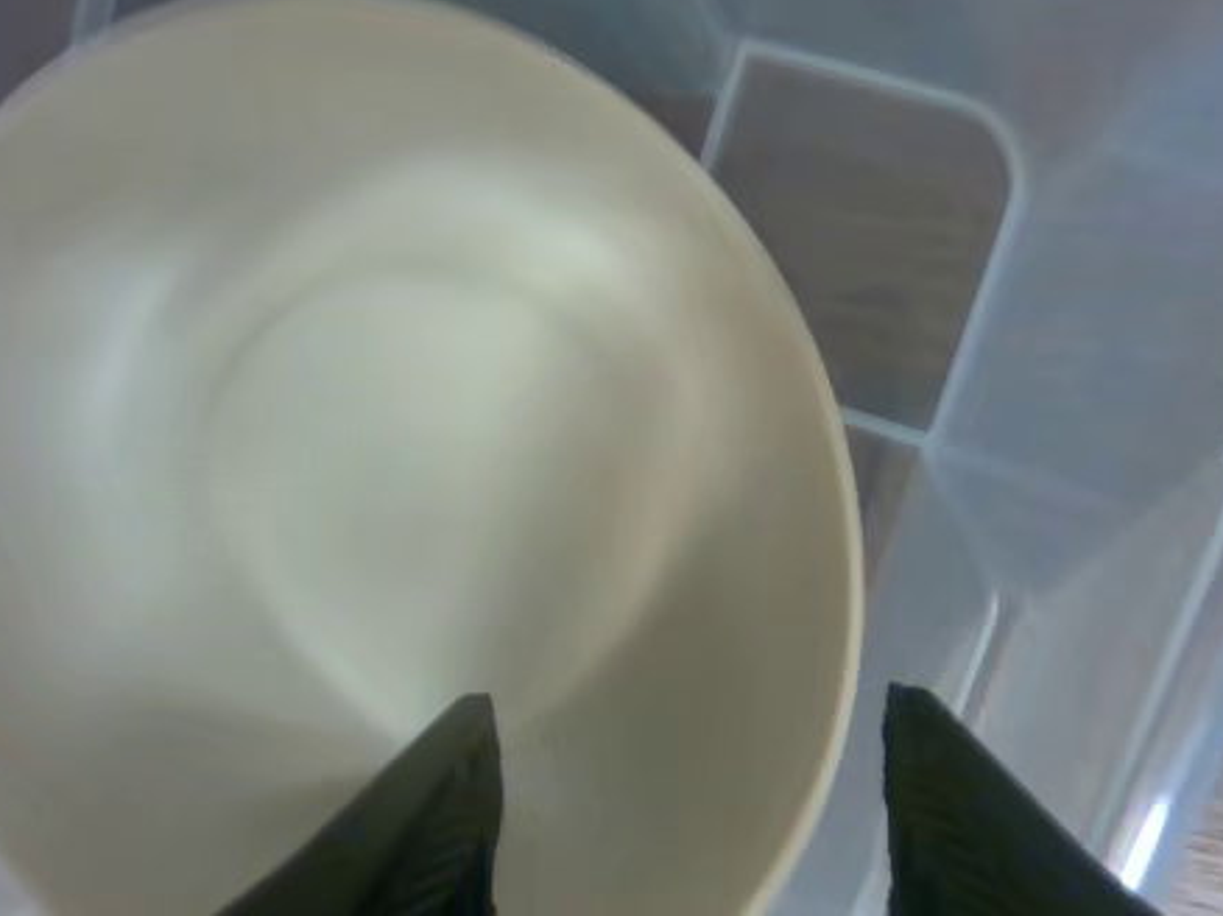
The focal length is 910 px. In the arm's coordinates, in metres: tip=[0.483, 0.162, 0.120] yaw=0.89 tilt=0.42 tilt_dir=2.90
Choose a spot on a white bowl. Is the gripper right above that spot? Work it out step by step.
White bowl: at (339, 439)
Where the gripper would land: (768, 529)
Gap right in the image ≈ -0.104 m
Gap up in the image ≈ 0.021 m
Image right, in the arm's axes = (cos(yaw), sin(yaw)) = (cos(0.89), sin(0.89)) = (0.629, 0.777)
Image up, in the arm's axes = (-sin(yaw), cos(yaw)) = (-0.777, 0.629)
Move = gap right × image right + gap up × image up = -0.104 × (0.629, 0.777) + 0.021 × (-0.777, 0.629) = (-0.082, -0.068) m
New position = tip + move = (0.483, 0.162) + (-0.082, -0.068) = (0.401, 0.094) m
Distance to move = √((-0.082)² + (-0.068)²) = 0.107 m
Lined up (within 0.02 m)? 0.107 ≥ 0.02, so no
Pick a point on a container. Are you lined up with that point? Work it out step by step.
Container: at (1090, 138)
Where the gripper would land: (768, 529)
Gap right in the image ≈ 0.069 m
Gap up in the image ≈ 0.089 m
Image right, in the arm's axes = (cos(yaw), sin(yaw)) = (cos(0.89), sin(0.89)) = (0.629, 0.777)
Image up, in the arm's axes = (-sin(yaw), cos(yaw)) = (-0.777, 0.629)
Move = gap right × image right + gap up × image up = 0.069 × (0.629, 0.777) + 0.089 × (-0.777, 0.629) = (-0.026, 0.110) m
New position = tip + move = (0.483, 0.162) + (-0.026, 0.110) = (0.457, 0.272) m
Distance to move = √((-0.026)² + 0.110²) = 0.113 m
Lined up (within 0.02 m)? 0.113 ≥ 0.02, so no
